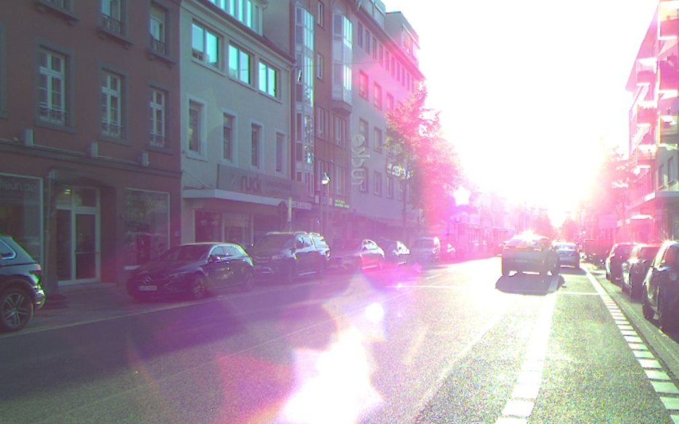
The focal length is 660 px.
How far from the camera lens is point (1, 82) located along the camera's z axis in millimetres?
17841

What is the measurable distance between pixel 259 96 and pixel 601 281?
17526 mm

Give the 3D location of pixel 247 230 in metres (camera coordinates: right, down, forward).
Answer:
(-3.92, 0.77, 29.64)

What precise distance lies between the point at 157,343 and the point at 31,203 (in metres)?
11.5

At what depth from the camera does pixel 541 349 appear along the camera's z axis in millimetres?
8358

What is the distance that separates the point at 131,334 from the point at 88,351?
137cm

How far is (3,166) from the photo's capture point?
1783 centimetres

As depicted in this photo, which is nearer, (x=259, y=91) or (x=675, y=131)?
(x=259, y=91)

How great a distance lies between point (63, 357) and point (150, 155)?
16000mm

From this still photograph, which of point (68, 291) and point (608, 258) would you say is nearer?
point (68, 291)

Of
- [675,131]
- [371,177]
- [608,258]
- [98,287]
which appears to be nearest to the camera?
[98,287]

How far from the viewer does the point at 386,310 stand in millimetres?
12388

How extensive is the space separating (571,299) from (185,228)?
15.4m

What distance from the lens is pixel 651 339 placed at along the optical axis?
9371 millimetres

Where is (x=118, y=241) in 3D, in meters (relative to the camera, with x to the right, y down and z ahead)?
(-6.75, 0.92, 21.72)

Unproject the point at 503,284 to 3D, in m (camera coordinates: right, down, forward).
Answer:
(4.72, 2.00, 18.54)

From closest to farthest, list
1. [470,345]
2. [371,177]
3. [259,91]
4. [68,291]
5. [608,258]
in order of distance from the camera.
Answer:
[470,345] → [68,291] → [608,258] → [259,91] → [371,177]

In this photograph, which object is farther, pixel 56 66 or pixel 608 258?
pixel 608 258

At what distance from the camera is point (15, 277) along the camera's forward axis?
12.2 meters

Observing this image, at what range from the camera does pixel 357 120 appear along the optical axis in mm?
45463

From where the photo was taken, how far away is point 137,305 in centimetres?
1453

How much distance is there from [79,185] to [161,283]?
6.42m

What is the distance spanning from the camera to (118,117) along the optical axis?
22034mm
